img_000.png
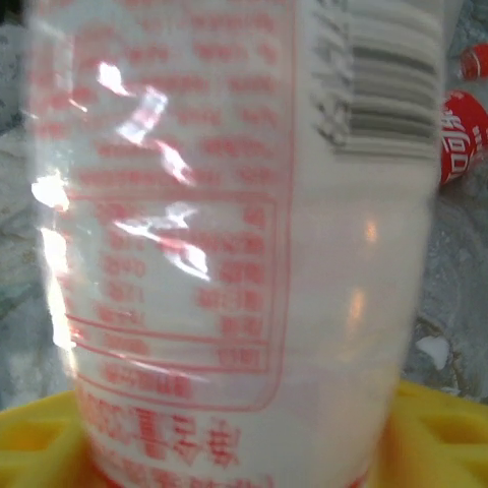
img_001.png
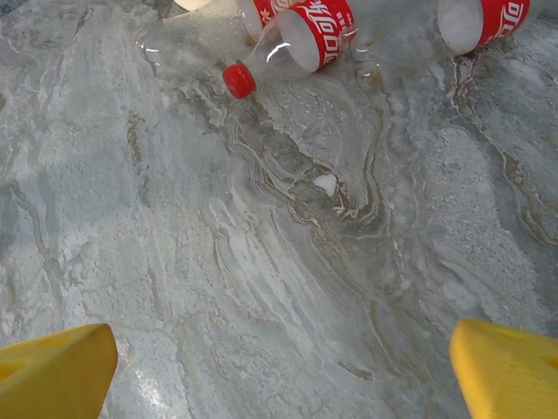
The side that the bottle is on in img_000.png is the right.
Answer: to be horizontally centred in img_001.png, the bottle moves left.
